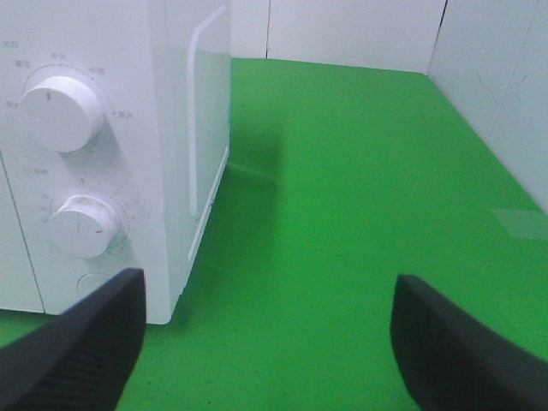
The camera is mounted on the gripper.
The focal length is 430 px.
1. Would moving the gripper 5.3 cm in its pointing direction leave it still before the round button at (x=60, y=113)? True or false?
True.
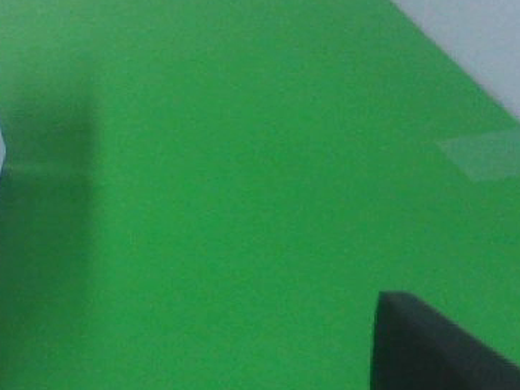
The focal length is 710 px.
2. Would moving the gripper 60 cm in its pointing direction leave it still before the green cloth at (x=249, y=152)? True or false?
False.
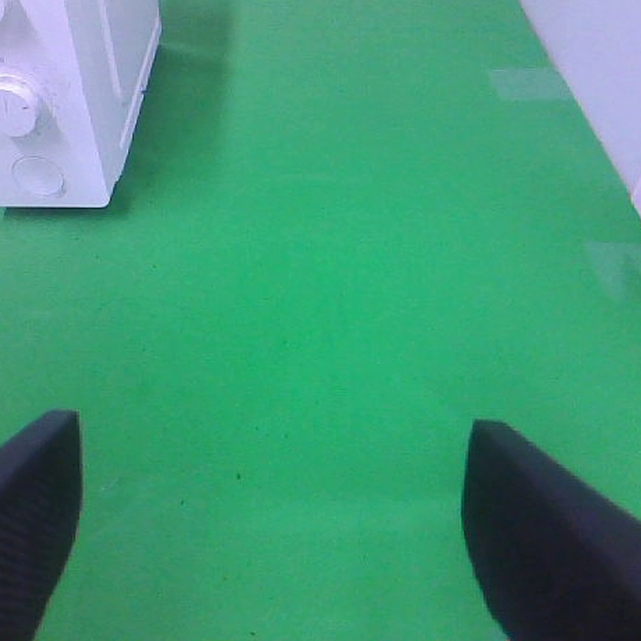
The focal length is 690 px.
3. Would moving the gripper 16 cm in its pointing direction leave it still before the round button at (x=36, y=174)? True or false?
True.
